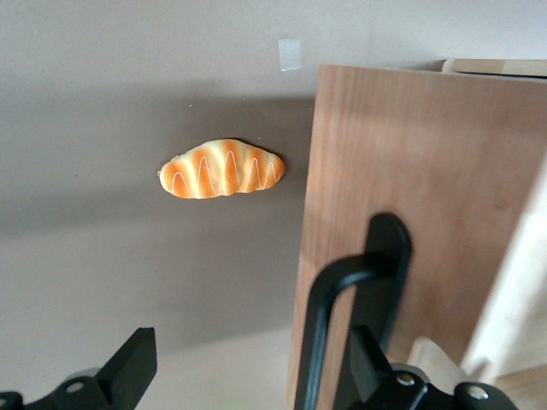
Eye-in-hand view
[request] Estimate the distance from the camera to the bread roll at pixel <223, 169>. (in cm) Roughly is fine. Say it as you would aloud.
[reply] Thirty-five centimetres
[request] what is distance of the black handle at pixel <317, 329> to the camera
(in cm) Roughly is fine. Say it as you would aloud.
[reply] Fifteen centimetres
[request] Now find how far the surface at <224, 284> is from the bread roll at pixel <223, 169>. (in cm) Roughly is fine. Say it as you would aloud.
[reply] Eighteen centimetres
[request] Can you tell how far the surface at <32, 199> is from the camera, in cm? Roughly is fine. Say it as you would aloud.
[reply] Thirty-four centimetres
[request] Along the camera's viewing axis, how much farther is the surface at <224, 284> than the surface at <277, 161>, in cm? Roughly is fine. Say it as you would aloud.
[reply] Seven centimetres
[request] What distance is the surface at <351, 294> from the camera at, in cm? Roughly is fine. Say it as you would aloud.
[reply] Eighteen centimetres
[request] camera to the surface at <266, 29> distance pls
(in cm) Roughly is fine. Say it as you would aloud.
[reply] Thirty-four centimetres
